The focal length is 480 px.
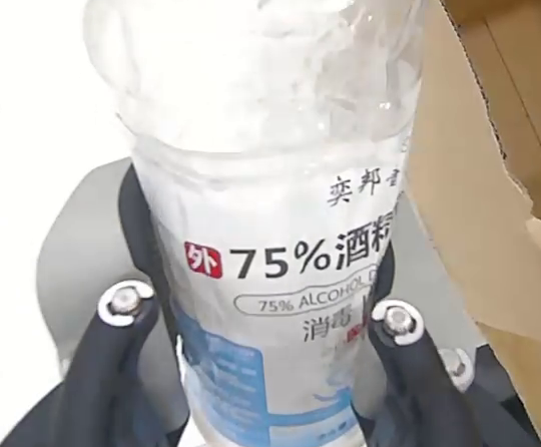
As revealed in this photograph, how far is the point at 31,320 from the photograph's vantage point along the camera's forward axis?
1.602 feet

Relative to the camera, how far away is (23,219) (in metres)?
0.49

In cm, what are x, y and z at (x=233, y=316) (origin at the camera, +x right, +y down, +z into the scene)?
(-0.7, 1.9, 9.8)

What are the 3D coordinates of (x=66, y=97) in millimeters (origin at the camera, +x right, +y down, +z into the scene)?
(-213, -131, 493)

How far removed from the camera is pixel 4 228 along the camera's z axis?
49.1 cm

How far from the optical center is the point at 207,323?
0.339 feet

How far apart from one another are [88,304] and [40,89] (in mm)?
472

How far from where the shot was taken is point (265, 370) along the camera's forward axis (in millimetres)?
107

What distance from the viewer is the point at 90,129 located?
49.2 cm

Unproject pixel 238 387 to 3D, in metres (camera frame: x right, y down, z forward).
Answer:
(-0.007, 0.038, 0.112)

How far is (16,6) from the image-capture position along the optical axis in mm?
496

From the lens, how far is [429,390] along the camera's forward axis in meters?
0.08

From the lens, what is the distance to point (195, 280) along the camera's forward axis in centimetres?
9.7
